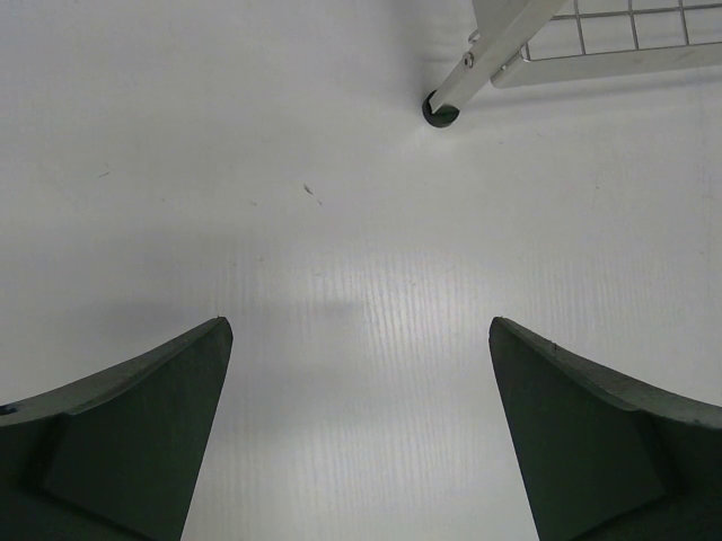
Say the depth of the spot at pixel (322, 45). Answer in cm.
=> about 27.5 cm
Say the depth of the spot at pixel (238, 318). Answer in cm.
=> about 25.9 cm
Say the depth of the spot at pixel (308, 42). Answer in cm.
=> about 27.4 cm
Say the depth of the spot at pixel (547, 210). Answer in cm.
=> about 30.2 cm
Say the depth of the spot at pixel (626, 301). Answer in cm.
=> about 31.1 cm
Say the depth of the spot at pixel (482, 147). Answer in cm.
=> about 29.4 cm
